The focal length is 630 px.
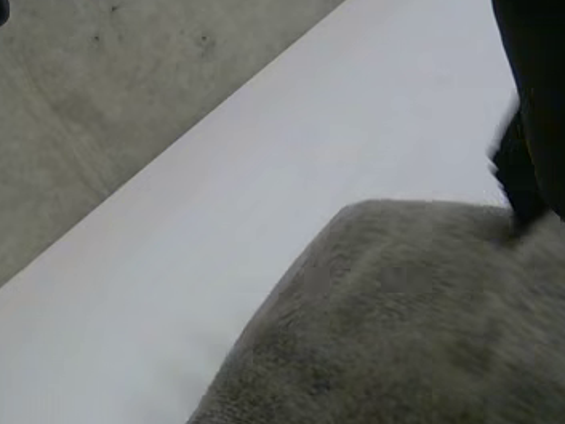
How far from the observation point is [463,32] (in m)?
0.545

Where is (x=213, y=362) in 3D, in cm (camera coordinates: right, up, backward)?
(-4.0, -8.6, -36.4)

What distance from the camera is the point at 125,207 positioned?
65.5cm

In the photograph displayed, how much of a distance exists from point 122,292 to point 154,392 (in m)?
0.142

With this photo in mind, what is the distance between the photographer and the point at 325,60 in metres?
0.688

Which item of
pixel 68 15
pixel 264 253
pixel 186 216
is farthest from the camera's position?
pixel 68 15

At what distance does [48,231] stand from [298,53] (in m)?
0.366

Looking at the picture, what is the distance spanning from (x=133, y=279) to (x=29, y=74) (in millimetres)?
292

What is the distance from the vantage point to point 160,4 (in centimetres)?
71.9

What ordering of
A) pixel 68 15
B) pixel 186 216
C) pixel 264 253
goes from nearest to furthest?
pixel 264 253, pixel 186 216, pixel 68 15

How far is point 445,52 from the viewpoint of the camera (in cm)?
53.5

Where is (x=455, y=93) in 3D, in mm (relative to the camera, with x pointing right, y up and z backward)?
(126, 87, -467)

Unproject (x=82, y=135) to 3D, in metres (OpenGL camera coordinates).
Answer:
(-0.226, 0.087, -0.691)

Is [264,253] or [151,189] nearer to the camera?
[264,253]

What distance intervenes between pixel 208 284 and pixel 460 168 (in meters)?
0.181

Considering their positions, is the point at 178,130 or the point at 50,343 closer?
the point at 50,343

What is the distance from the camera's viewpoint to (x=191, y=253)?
1.587ft

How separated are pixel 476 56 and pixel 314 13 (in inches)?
15.36

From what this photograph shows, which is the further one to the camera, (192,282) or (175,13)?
(175,13)

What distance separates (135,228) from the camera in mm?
589

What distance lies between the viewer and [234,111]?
71.5 cm

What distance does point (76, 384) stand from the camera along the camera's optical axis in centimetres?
42.0

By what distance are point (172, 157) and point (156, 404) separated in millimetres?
385
